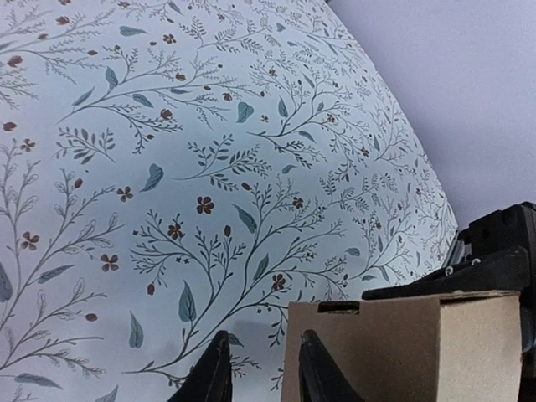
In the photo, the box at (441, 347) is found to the right of the gripper.
